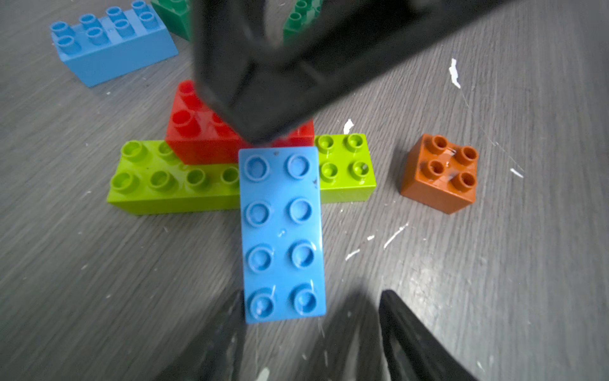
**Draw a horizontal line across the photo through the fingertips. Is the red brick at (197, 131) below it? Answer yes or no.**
No.

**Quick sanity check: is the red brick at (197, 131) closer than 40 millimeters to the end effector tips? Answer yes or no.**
No

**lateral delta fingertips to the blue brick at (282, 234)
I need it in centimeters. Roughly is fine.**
Estimate: 1 centimeter to the left.

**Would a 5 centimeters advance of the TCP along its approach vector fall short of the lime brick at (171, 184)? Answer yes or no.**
No

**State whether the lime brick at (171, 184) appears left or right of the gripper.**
I'd say left.

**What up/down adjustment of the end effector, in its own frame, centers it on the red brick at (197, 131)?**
The gripper should go 66 millimeters up.

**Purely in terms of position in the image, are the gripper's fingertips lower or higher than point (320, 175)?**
The gripper's fingertips are lower in the image.

